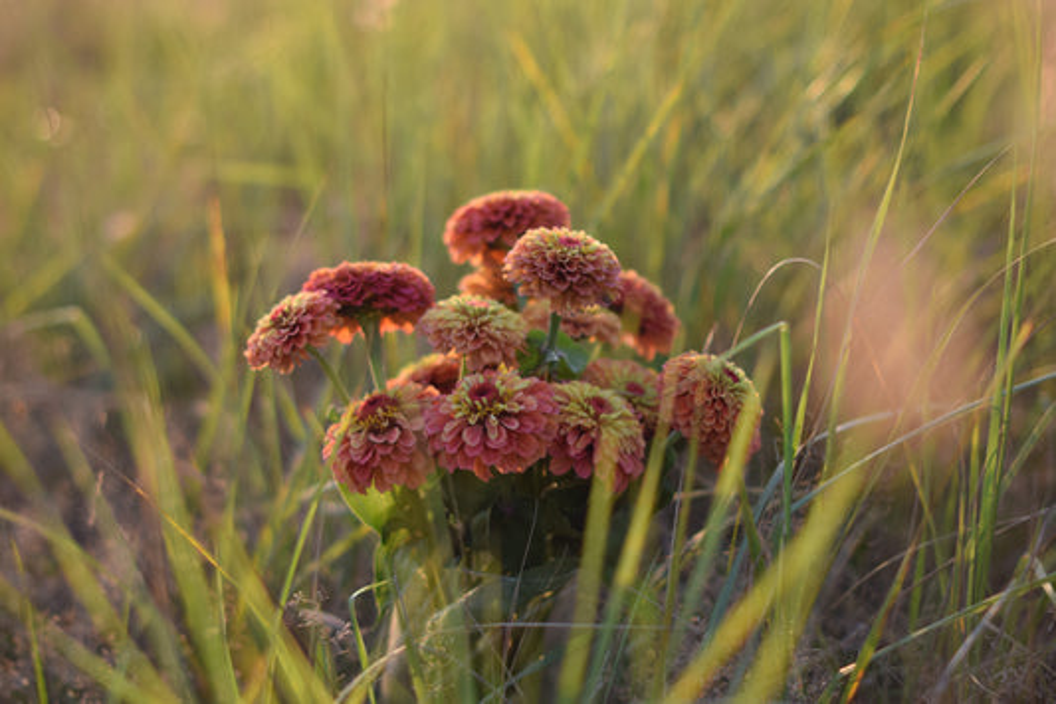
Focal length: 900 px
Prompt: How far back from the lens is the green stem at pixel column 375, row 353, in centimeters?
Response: 44.8 centimeters.

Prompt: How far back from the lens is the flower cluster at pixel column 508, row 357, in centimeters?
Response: 40.2 centimeters.

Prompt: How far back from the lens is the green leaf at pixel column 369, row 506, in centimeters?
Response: 42.1 centimeters.

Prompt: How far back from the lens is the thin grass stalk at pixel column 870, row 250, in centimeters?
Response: 41.2 centimeters.

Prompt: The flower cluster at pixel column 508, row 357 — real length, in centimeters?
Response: 22.1 centimeters.

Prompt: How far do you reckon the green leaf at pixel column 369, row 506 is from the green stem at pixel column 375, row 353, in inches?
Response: 3.0 inches.

